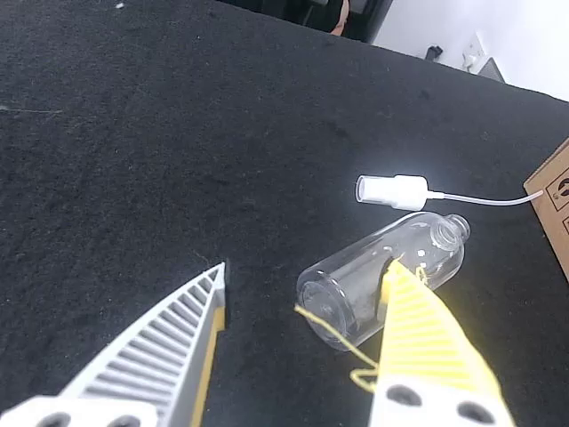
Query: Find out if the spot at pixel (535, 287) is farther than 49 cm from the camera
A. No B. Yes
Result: A.
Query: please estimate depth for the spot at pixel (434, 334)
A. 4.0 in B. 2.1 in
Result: A.
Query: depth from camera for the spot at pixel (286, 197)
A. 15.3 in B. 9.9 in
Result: B.
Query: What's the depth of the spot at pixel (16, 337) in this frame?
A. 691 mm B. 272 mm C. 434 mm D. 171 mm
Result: D.
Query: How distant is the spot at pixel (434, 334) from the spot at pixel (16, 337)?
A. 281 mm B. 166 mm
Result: B.
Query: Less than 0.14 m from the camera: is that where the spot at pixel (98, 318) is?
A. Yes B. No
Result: B.
